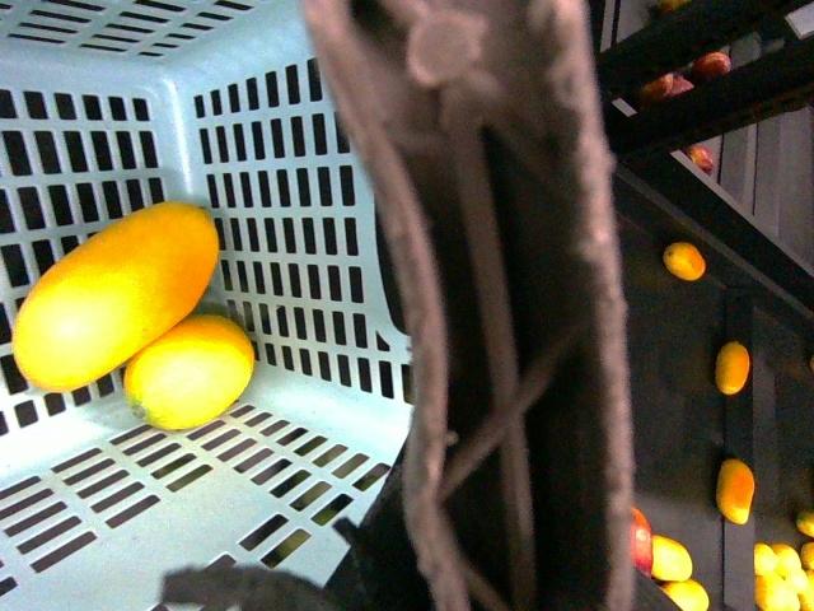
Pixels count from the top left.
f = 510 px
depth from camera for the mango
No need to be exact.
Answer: 24cm from the camera.
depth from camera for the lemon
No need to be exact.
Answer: 28cm from the camera.
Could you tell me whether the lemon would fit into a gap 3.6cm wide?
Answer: no
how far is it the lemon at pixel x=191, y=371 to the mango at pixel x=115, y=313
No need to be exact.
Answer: Close to 5cm.
